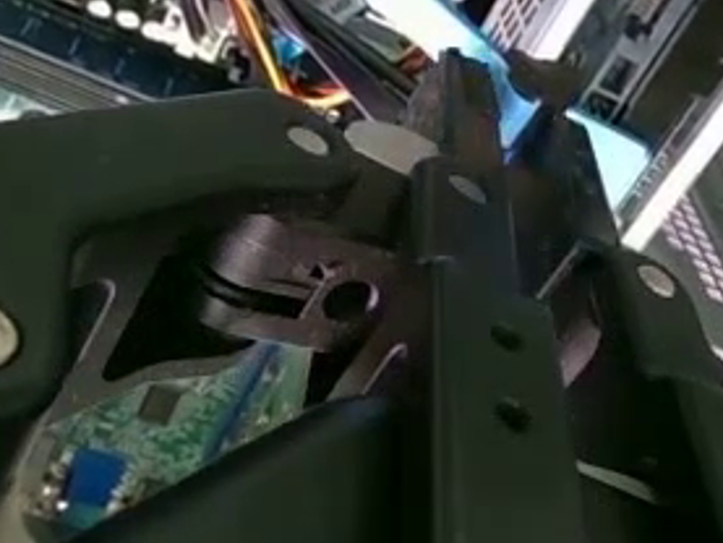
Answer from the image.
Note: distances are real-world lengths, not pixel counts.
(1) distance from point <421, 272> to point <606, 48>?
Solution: 12.0 centimetres.
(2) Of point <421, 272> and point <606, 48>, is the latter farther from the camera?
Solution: Yes.
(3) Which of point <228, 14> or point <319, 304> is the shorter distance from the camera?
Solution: Point <319, 304>.
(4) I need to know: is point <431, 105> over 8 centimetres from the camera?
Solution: Yes.
